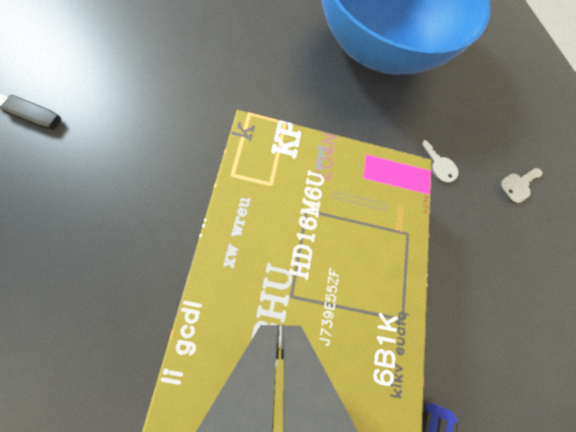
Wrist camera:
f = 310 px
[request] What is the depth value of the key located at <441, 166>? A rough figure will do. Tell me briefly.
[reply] Somewhere near 24 cm.
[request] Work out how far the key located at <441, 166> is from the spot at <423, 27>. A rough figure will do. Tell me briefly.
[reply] Best guess: 14 cm.
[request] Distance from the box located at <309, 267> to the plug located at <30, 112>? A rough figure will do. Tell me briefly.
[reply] approx 21 cm
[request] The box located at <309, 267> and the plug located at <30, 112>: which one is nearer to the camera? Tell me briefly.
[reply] I'd say the box.
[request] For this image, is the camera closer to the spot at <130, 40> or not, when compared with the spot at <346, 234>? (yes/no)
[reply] no
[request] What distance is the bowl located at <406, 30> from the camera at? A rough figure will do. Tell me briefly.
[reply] Looks like 28 cm.
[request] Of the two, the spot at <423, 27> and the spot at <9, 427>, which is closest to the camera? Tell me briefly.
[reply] Going with the spot at <9, 427>.
